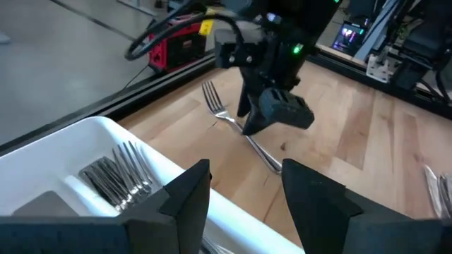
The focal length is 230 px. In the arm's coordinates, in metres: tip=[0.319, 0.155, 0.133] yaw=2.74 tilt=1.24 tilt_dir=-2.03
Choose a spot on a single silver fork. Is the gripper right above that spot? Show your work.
Single silver fork: pixel (220, 113)
Where the gripper would land: below the picture
Gap right in the picture ~ 0.001 m
Gap up in the picture ~ 0.237 m
Picture right, in the arm's axes = (cos(yaw), sin(yaw)) = (cos(2.74), sin(2.74)) = (-0.920, 0.391)
Picture up, in the arm's axes = (-sin(yaw), cos(yaw)) = (-0.391, -0.920)
Move = gap right * picture right + gap up * picture up = 0.001 * (-0.920, 0.391) + 0.237 * (-0.391, -0.920) = (-0.094, -0.218) m
New position = tip + move = (0.319, 0.155) + (-0.094, -0.218) = (0.225, -0.063) m
Distance to move = sqrt((-0.094)**2 + (-0.218)**2) = 0.237 m
Lined up (within 0.02 m)? 0.237 >= 0.02, so no
